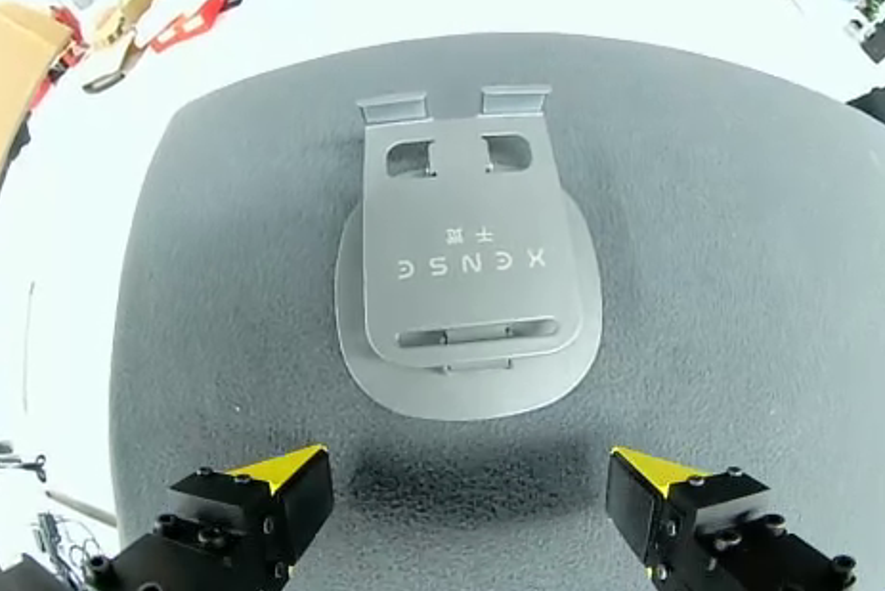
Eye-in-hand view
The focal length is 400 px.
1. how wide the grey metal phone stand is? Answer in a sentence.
The width across the grey metal phone stand works out to 8.3 cm.
